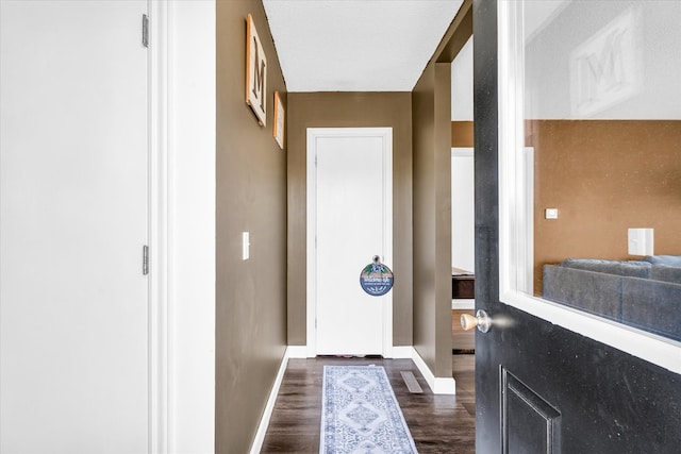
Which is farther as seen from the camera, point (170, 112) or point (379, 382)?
point (379, 382)

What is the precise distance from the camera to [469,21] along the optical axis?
2168 mm

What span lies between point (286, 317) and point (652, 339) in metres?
3.20

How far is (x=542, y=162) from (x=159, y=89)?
107 centimetres

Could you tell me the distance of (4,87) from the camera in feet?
1.97

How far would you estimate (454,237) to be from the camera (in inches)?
245

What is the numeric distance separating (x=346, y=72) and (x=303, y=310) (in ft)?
7.16

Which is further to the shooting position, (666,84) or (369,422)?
(369,422)

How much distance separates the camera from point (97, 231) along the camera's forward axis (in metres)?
0.82

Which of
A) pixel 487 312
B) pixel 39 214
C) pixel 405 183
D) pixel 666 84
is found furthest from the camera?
pixel 405 183

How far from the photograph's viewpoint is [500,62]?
836 mm

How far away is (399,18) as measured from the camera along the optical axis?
2303mm

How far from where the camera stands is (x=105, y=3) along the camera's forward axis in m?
0.86

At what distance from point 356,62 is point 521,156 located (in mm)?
2401

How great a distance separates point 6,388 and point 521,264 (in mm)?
988

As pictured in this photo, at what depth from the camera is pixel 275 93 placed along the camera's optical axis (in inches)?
105

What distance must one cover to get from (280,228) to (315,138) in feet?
3.26

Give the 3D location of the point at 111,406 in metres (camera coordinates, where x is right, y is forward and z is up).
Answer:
(-0.55, 0.87, -0.43)

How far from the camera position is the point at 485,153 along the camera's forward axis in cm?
90

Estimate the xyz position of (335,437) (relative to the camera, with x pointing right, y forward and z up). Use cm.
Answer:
(-3, 207, -120)

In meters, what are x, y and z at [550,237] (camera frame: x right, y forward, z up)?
(0.42, 0.72, -0.02)

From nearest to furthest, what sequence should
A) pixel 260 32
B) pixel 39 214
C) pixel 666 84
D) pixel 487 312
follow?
1. pixel 666 84
2. pixel 39 214
3. pixel 487 312
4. pixel 260 32
